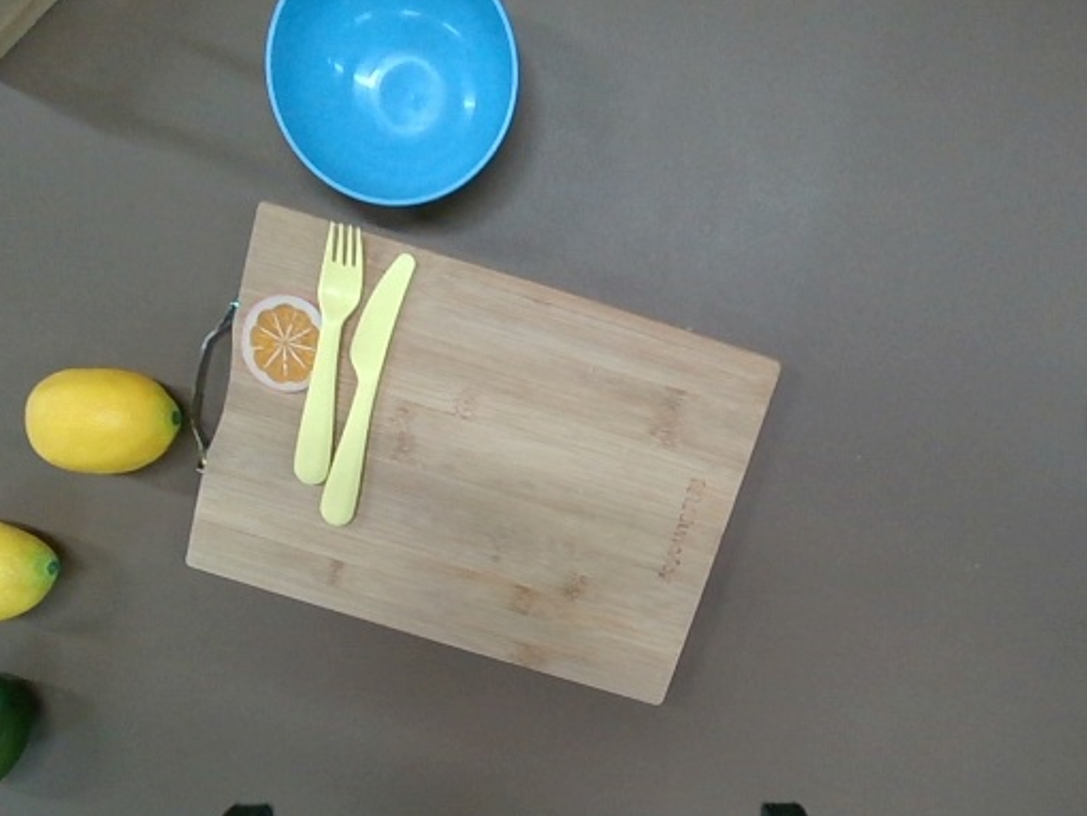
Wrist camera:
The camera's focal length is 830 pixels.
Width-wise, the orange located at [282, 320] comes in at 5 centimeters.
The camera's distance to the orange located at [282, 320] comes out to 50 centimeters.
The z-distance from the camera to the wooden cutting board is 51 centimeters.
